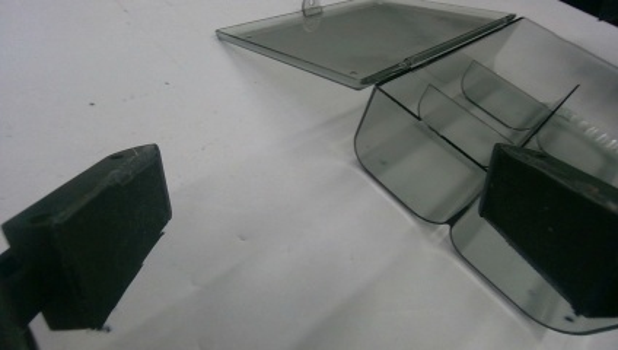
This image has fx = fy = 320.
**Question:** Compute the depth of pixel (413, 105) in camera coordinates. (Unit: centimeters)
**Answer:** 18.9 cm

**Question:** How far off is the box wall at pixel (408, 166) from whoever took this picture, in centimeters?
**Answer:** 17.0 cm

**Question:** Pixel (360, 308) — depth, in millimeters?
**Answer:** 121 mm

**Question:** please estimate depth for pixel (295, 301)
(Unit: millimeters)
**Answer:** 117 mm

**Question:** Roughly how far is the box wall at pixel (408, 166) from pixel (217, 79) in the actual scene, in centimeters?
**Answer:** 12.0 cm

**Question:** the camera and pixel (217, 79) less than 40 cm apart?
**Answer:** yes

